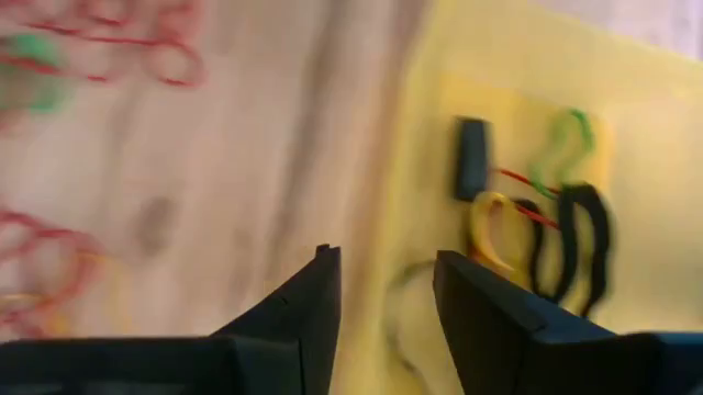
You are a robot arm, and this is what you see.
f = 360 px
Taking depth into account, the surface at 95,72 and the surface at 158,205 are 3 in apart.
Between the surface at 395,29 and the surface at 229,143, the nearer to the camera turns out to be the surface at 229,143.
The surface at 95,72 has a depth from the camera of 8 in.
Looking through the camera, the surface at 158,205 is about 8 in away.
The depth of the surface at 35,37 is 8 in.
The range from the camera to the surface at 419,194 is 9 in.
